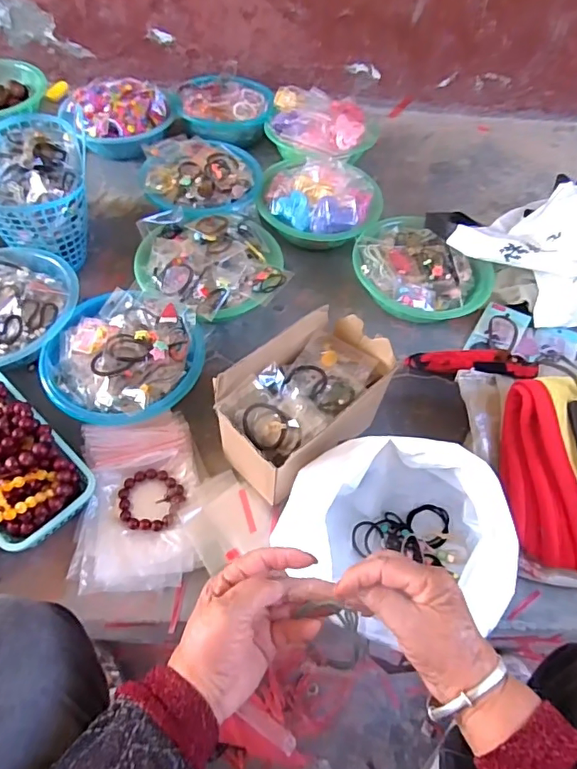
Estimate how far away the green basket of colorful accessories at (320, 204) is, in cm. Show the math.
Endpoints: (257, 204), (383, 204)
Actual size: about 24.0 cm
Size in the image = 383 - 257 = 126 px
Focal length: about 500 px
Depth = focal length * actual size / size in the image = 500 * 24.0 / 126 = 95.2 cm
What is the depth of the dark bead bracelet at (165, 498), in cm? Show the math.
Endpoints: (117, 497), (186, 497)
Actual size: about 9.1 cm
Size in the image = 186 - 117 = 69 px
Depth = focal length * actual size / size in the image = 500 * 9.1 / 69 = 65.9 cm
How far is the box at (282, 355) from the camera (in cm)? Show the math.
Endpoints: (234, 471), (385, 337)
Actual size: about 26.4 cm
Size in the image = sqrt((385 - 234)^2 + (471 - 337)^2) = 202 px
Depth = focal length * actual size / size in the image = 500 * 26.4 / 202 = 65.3 cm
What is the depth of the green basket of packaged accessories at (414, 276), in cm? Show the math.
Endpoints: (353, 269), (494, 269)
Actual size: about 24.8 cm
Size in the image = 494 - 353 = 141 px
Depth = focal length * actual size / size in the image = 500 * 24.8 / 141 = 87.9 cm
